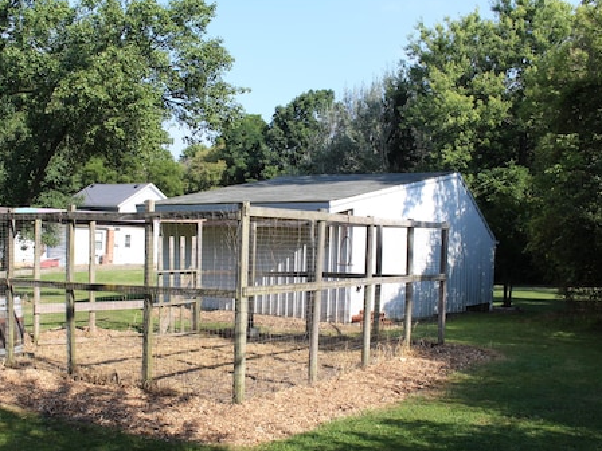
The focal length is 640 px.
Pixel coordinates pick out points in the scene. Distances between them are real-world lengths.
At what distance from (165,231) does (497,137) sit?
66.0 feet

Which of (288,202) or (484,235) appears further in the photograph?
(484,235)

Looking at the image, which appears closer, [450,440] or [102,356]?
[450,440]

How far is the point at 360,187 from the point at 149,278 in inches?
376

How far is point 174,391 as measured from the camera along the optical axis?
702cm

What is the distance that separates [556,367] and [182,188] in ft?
182

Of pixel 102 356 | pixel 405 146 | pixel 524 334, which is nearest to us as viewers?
pixel 102 356

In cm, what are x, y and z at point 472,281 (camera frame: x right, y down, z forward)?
(487, 159, 1852)

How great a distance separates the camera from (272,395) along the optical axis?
709cm

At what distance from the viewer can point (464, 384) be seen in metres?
8.37

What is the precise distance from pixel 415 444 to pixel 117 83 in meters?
12.5

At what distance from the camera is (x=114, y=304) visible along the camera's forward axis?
10078mm

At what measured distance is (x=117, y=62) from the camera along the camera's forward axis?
1584cm

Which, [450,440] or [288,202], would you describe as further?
[288,202]

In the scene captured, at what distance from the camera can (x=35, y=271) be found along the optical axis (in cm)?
932

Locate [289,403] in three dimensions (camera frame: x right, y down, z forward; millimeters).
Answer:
(-123, 1901, 6821)

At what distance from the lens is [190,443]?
18.1 feet

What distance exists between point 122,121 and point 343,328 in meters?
7.84

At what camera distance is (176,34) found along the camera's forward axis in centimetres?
1777

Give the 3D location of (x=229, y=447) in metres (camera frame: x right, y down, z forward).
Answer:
(-0.62, 1.91, 5.45)

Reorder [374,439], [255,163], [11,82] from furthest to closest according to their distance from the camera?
[255,163], [11,82], [374,439]

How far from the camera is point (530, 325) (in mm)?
15308

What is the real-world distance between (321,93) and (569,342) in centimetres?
3823
